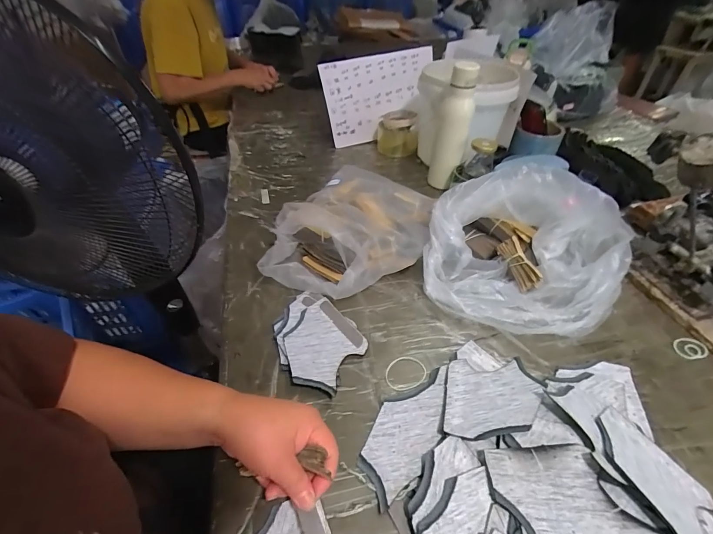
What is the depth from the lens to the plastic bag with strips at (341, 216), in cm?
60.5
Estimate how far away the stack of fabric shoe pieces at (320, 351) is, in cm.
46.7
